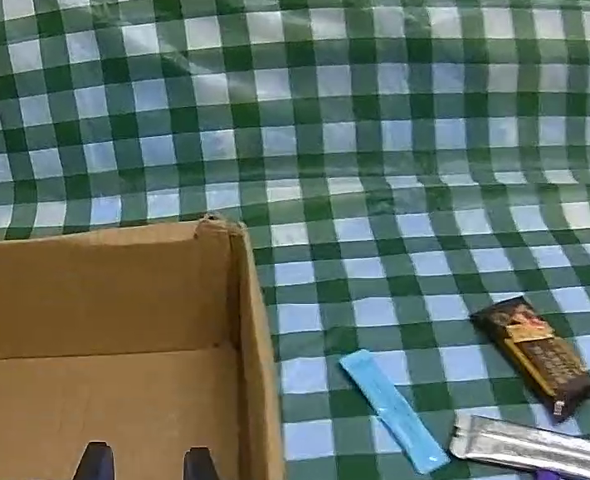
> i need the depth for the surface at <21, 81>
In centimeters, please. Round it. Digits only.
58
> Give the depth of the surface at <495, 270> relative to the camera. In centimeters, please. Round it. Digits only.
54
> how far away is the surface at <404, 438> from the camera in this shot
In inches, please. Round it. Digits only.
16
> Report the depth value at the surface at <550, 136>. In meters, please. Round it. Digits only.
0.64
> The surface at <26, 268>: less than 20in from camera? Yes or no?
yes
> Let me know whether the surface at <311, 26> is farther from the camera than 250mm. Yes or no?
yes
